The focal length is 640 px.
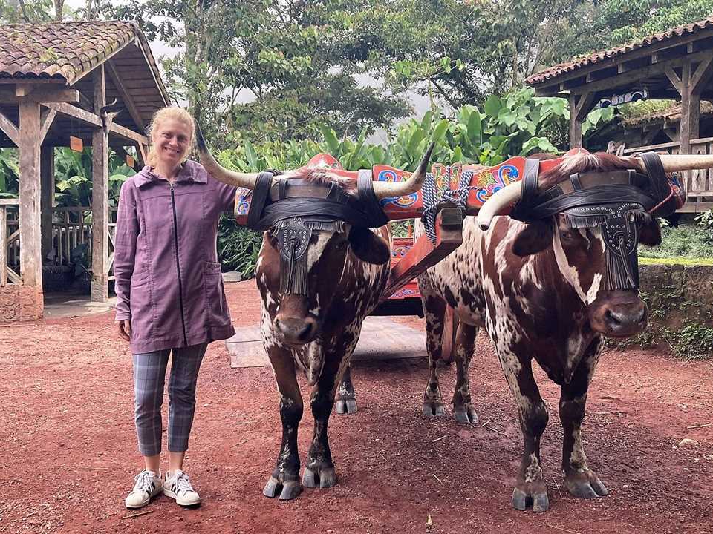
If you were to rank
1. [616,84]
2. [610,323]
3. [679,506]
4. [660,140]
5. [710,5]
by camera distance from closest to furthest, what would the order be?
[610,323], [679,506], [616,84], [660,140], [710,5]

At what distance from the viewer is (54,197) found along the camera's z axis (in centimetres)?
1353

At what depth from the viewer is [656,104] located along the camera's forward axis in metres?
16.6

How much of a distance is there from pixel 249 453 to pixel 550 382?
294cm

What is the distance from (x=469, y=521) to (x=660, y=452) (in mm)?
1600

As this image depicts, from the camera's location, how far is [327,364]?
11.0 feet

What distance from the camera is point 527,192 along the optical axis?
2820mm

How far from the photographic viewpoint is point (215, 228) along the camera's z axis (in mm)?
3063

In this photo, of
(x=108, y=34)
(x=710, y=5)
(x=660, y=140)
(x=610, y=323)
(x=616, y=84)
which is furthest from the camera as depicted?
(x=710, y=5)

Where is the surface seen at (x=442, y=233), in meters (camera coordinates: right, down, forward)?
(0.39, -0.15, 2.97)

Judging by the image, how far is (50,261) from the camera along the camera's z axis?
12422 mm

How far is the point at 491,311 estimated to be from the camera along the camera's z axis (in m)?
3.41

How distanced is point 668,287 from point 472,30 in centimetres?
1753

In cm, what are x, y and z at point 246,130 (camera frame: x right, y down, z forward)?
(-341, -423, 1968)

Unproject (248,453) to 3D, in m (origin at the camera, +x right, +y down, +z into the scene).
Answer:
(-0.64, 1.10, 3.74)

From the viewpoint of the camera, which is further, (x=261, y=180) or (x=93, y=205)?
(x=93, y=205)

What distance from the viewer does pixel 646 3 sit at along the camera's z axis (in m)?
20.8

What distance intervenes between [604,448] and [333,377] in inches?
69.1

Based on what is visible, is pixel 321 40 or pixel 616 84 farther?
pixel 321 40

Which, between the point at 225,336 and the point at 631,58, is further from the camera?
the point at 631,58

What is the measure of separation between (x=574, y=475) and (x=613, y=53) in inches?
393

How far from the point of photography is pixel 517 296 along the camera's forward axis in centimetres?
315

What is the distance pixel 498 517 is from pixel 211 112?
17.8m
